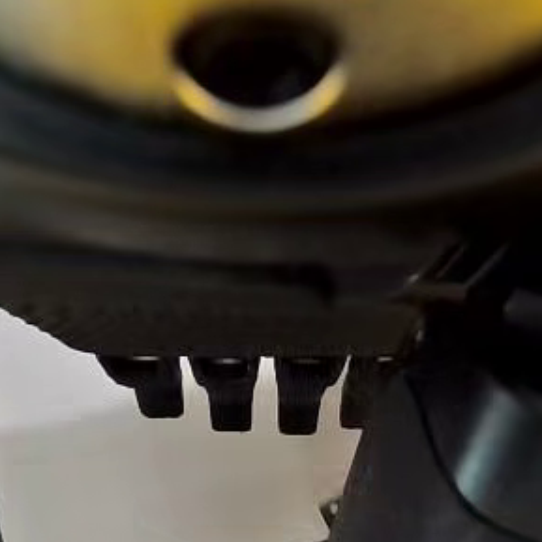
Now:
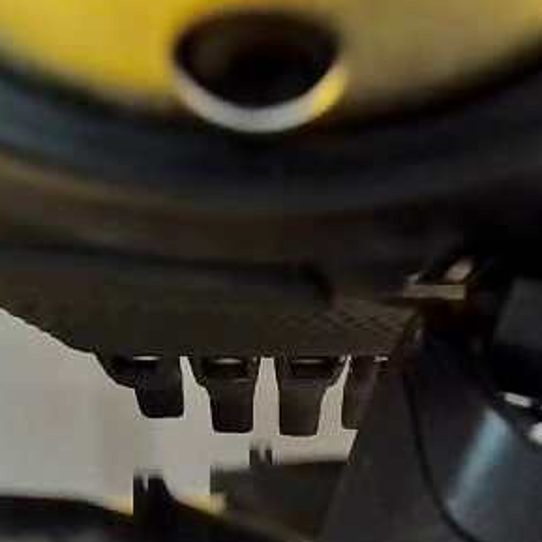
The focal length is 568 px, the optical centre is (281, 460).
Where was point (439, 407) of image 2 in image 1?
on the gripper
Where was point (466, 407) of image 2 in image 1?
on the gripper
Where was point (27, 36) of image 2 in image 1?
on the gripper
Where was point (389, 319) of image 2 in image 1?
on the gripper
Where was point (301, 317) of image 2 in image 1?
on the gripper
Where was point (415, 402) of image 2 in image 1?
on the gripper
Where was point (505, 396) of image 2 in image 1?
on the gripper
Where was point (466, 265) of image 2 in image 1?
on the gripper
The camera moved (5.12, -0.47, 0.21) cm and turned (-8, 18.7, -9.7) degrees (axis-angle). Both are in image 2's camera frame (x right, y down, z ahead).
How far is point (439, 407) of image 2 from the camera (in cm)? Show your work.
Match in image 1: it moves with the camera, so can't triangulate
Estimated depth ≈ 6.3 cm
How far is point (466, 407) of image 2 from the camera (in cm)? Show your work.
Match in image 1: it moves with the camera, so can't triangulate
Estimated depth ≈ 6.0 cm
